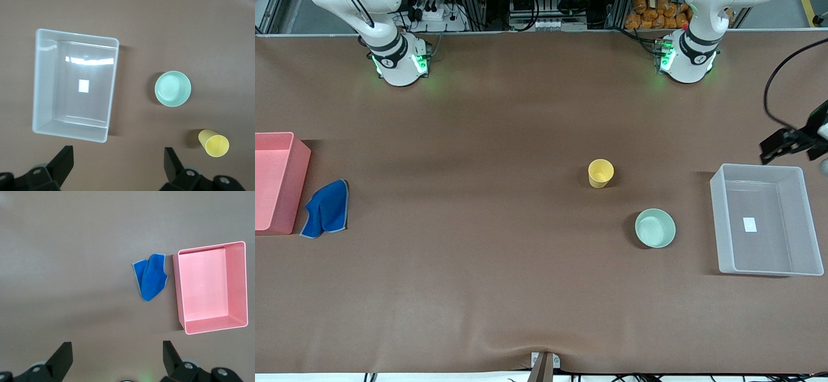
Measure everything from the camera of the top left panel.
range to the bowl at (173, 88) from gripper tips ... 17 inches
